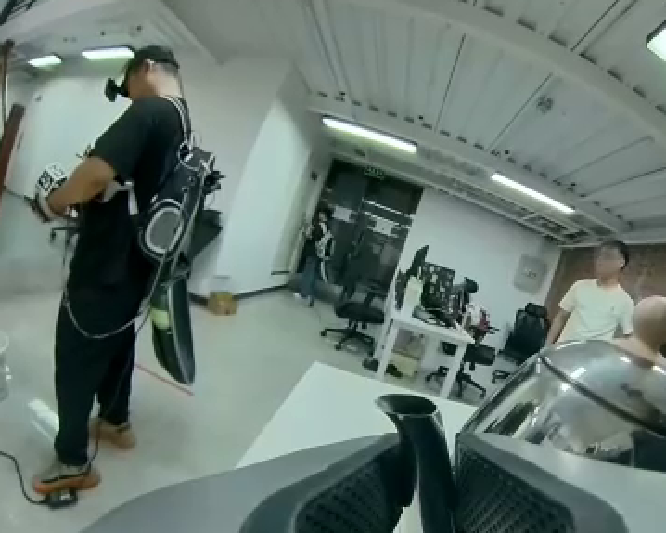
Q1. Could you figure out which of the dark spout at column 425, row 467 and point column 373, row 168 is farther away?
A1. My answer is point column 373, row 168.

